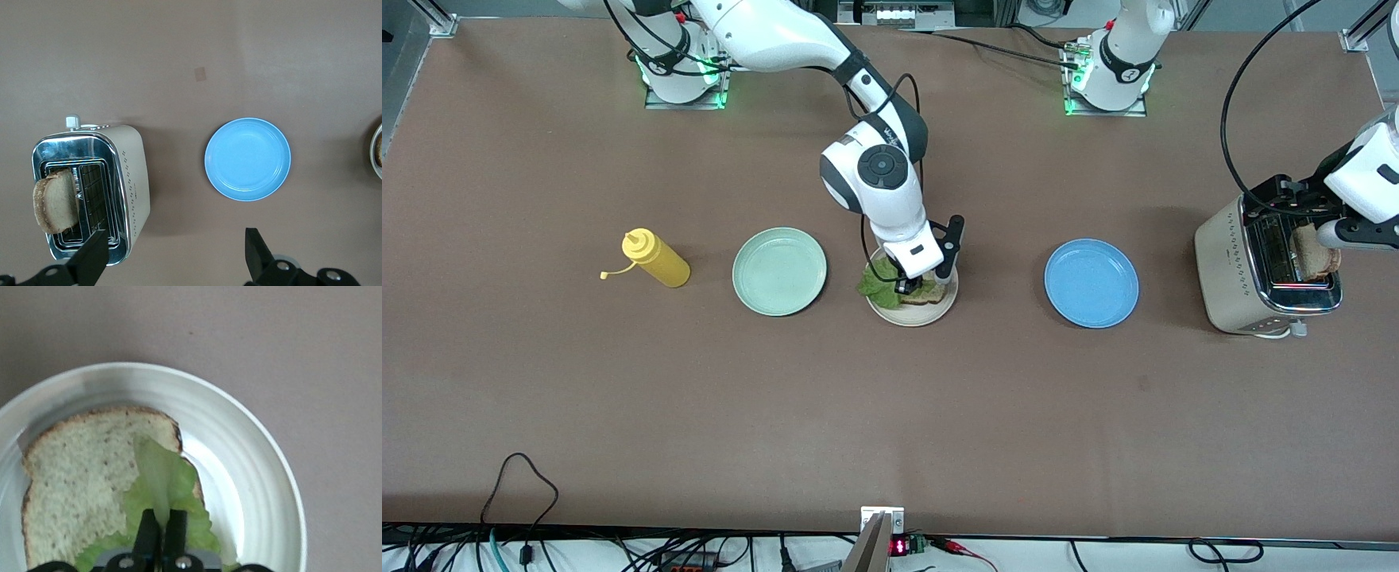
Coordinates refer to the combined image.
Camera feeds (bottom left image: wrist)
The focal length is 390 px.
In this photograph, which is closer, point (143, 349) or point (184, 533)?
point (184, 533)

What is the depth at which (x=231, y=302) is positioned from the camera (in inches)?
9.61

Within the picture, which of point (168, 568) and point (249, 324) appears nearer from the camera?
point (168, 568)

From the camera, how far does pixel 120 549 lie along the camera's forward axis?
0.441 ft

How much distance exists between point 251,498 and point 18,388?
0.504 ft

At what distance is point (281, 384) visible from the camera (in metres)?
0.248

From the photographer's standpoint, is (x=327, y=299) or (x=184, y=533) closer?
(x=184, y=533)

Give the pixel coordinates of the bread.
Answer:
(75,483)

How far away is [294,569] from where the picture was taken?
0.740 ft

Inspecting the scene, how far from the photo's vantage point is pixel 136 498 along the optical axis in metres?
0.170

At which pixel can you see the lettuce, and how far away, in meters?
(166, 487), 0.157 meters

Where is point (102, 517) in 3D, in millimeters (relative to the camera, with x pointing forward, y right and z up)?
(225, -49, -50)

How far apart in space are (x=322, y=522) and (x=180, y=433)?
0.109 meters

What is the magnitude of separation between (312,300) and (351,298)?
2.7 cm

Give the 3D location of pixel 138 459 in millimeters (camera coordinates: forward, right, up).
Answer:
(176, -23, -13)

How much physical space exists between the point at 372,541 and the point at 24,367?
0.243 m

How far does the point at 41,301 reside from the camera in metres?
0.234

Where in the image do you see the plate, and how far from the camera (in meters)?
(272, 473), 0.228 meters

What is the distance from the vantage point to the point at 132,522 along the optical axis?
164mm

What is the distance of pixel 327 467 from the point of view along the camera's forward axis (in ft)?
0.827
